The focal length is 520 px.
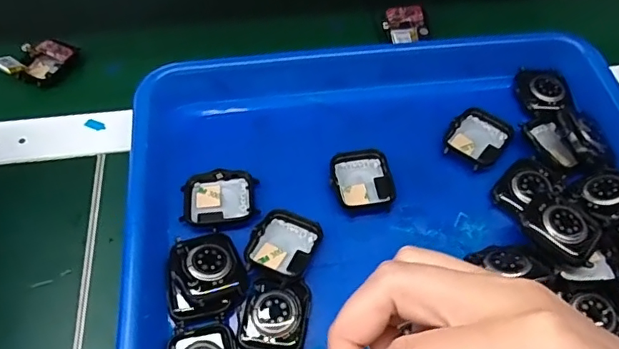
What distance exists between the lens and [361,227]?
321 millimetres

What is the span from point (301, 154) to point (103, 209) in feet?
0.452

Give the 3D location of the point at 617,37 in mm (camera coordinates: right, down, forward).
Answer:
(629, -280, 1065)

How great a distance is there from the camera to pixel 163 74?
1.165 feet

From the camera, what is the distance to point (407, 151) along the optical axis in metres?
0.351

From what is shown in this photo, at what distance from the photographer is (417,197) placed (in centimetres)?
33.5

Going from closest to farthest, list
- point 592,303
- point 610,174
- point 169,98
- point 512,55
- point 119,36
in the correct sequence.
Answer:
point 592,303
point 610,174
point 169,98
point 512,55
point 119,36

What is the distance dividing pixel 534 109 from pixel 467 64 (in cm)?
6.0

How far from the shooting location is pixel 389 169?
33.9 centimetres

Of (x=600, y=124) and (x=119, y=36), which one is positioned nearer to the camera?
(x=600, y=124)

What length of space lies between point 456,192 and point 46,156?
287mm

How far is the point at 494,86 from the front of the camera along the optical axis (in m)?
0.397

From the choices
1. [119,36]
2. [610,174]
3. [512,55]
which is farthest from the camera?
[119,36]

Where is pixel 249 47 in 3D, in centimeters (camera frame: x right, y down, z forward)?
(-19.8, -41.5, 170.5)

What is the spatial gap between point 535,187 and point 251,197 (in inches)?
6.99

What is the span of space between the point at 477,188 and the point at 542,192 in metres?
0.038

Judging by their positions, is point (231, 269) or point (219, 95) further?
point (219, 95)

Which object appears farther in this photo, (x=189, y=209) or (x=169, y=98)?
(x=169, y=98)

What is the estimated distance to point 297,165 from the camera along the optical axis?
1.120 ft

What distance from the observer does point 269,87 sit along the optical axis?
38.2cm

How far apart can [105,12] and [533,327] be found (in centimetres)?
272.8

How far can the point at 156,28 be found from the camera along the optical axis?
246.5cm

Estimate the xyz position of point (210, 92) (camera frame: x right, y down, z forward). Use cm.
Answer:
(-7.0, -5.8, 37.0)
